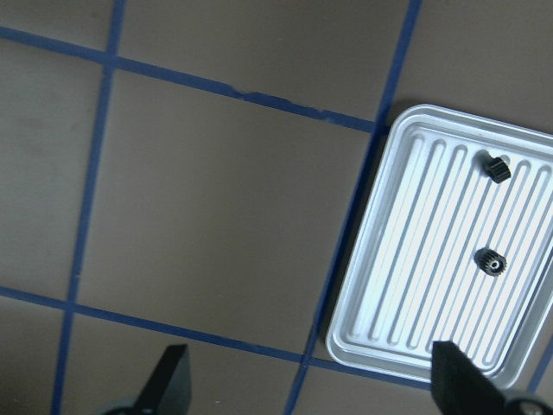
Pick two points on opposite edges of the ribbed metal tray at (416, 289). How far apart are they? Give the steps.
Physical size ~ 26.4 cm
Edges: (424, 379), (491, 120)
Size in the image = sqrt((491 - 424)**2 + (379 - 120)**2) = 268 px
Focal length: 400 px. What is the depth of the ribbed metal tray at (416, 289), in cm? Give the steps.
Distance from the camera = focal length * physical size / size in the image = 400 * 26.4 / 268 = 39.4 cm
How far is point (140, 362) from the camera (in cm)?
41.6
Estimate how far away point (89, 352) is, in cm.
40.7
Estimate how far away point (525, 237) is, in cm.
37.1
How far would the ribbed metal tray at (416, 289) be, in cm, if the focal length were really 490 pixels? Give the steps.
Distance from the camera = focal length * physical size / size in the image = 490 * 26.4 / 268 = 48.3 cm
